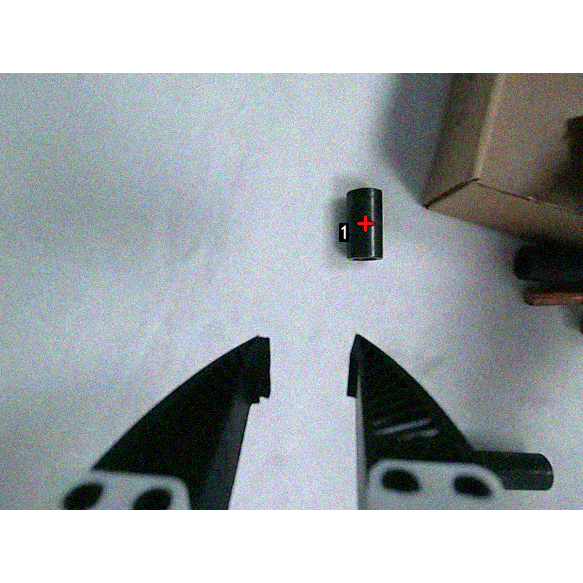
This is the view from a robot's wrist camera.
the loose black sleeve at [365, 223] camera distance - 21.1 centimeters
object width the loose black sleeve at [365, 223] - 1.8 centimeters
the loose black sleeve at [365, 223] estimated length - 3.7 centimeters
